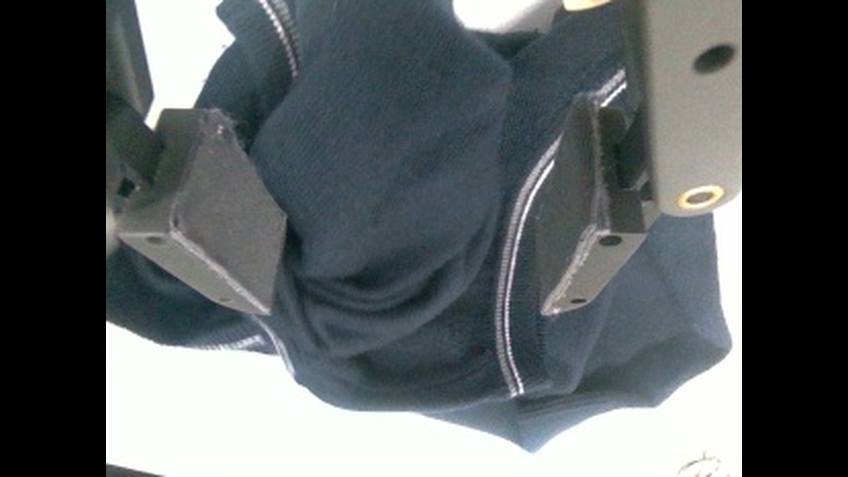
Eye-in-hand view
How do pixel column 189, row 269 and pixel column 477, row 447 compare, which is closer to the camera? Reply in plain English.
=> That would be pixel column 189, row 269.
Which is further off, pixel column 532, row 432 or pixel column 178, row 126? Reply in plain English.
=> That's pixel column 532, row 432.
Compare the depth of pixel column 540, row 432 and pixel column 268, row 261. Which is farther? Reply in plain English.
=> Pixel column 540, row 432 is the more distant one.
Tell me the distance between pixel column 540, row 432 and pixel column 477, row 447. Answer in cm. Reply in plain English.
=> Around 8.7 cm, point to point.
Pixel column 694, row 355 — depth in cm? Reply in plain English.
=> Roughly 28.0 cm.
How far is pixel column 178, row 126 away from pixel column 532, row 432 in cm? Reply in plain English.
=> They're about 33.0 cm apart.
